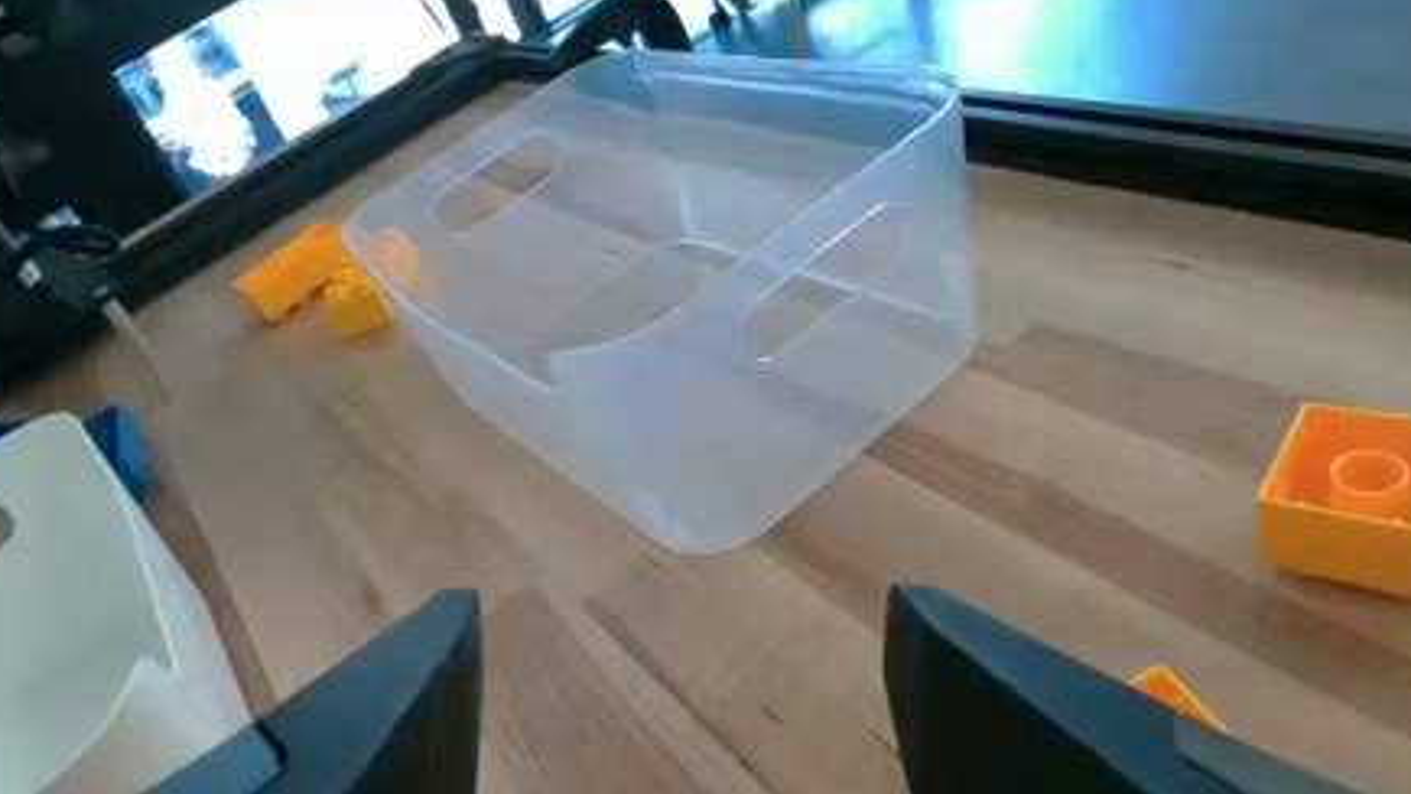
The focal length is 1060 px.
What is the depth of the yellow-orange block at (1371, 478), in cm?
22.6
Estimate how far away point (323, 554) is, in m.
0.375
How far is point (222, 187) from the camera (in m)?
0.740
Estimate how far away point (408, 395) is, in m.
0.443
